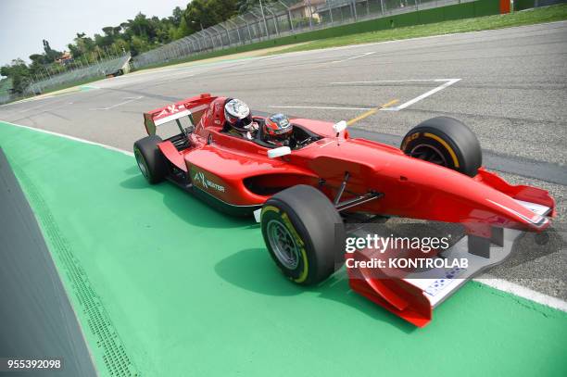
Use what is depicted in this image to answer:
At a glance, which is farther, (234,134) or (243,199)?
(234,134)

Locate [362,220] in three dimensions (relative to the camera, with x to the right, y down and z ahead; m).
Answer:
(0.82, 0.34, 4.13)

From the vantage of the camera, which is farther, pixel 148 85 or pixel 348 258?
pixel 148 85

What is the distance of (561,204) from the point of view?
152 inches

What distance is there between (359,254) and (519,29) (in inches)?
640

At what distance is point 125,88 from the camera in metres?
29.8

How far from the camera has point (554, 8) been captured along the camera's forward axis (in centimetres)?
1766

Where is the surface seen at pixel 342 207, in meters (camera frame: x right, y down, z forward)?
(0.53, 0.17, 3.56)

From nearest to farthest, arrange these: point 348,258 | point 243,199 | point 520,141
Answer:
point 348,258 < point 243,199 < point 520,141

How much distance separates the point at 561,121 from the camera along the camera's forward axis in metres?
5.88

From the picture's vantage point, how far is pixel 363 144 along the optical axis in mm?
4066

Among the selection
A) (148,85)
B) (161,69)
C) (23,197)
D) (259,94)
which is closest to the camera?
(23,197)

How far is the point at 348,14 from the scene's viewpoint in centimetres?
3055

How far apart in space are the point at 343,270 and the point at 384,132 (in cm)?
397

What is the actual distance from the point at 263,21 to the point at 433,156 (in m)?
39.9

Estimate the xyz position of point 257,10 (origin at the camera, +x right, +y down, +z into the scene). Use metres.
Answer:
(-2.71, -18.23, 40.69)

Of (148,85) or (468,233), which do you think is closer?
(468,233)

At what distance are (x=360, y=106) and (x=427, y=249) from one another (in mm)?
6362

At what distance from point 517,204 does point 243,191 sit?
8.68 feet

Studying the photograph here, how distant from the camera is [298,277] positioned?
3.39 meters

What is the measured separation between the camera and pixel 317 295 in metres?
3.36

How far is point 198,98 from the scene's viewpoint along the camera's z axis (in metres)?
7.65

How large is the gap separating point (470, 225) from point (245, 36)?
4512cm
